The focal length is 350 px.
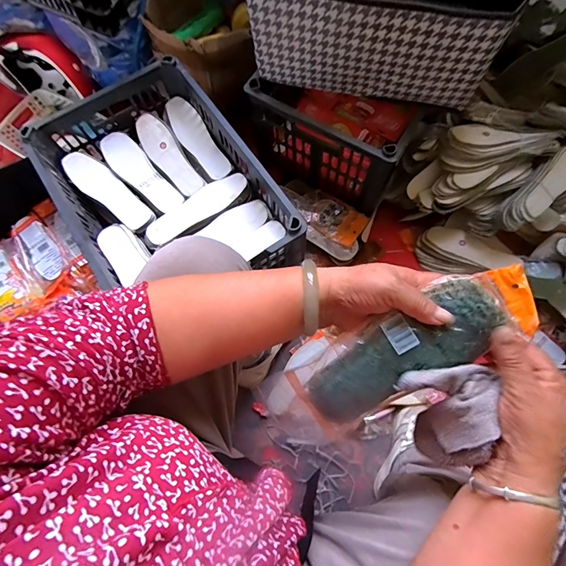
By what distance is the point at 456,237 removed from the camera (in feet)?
2.778

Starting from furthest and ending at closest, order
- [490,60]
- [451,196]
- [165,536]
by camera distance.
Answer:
[451,196]
[490,60]
[165,536]

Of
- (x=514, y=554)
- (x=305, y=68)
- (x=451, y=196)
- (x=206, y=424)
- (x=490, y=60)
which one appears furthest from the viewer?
(x=451, y=196)

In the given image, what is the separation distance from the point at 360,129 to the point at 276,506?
86.0 centimetres

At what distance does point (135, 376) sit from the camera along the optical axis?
31.0 cm

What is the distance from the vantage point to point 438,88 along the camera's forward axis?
629 mm

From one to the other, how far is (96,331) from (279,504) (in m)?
0.204

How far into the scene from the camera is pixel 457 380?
0.973ft

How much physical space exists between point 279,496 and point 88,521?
15.1cm

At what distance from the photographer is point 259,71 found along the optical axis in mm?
694

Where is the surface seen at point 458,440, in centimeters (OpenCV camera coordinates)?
(15.2, 13.6, 29.6)

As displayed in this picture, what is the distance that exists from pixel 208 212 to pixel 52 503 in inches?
23.26

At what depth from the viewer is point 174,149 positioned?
784mm

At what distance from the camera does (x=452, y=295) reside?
0.998 feet

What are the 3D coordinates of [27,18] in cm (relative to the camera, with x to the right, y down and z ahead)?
(-61.4, -63.8, 88.0)

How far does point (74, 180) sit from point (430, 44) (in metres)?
0.718

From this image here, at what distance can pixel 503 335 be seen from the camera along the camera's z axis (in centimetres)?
28.5

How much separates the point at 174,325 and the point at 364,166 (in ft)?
1.879

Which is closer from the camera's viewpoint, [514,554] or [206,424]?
[514,554]

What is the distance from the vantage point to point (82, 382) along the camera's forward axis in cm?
24.9

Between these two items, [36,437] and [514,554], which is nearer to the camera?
[36,437]

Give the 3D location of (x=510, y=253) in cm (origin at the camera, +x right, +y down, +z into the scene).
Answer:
(56.8, -7.4, 86.1)

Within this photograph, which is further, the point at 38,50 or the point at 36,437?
the point at 38,50
